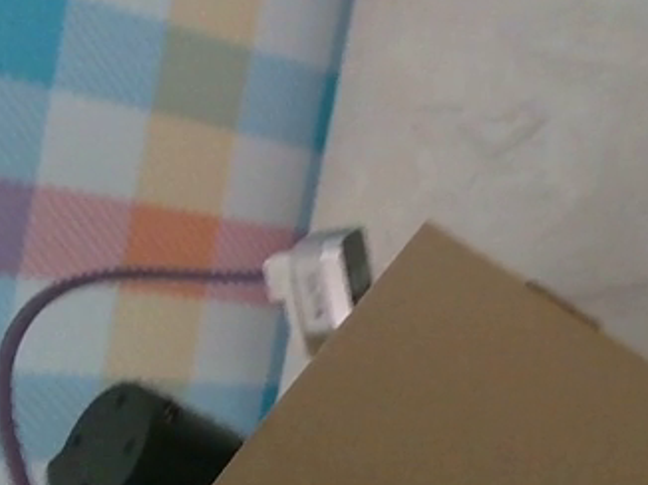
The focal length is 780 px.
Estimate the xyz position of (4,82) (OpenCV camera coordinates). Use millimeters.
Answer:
(-277, -140, 726)

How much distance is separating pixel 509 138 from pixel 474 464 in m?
0.389

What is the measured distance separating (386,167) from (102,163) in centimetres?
27.6

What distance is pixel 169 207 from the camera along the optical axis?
0.802m

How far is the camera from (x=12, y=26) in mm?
723

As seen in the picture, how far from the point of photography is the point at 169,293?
81.2 centimetres

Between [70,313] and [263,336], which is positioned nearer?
[70,313]

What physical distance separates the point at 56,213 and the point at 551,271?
1.571 ft

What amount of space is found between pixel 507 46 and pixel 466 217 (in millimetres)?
127

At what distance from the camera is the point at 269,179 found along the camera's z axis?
843 mm

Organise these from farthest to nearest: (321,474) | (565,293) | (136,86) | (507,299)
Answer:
(136,86) → (565,293) → (507,299) → (321,474)

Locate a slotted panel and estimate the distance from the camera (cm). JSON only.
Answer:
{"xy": [480, 460], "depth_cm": 18.3}

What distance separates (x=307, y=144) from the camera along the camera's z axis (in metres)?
0.855

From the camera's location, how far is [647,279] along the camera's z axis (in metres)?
0.410

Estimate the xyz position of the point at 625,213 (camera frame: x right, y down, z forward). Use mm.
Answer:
(172, -17, 431)

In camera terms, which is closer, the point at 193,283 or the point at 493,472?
the point at 493,472

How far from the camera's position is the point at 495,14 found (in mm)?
573

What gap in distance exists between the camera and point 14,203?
740mm
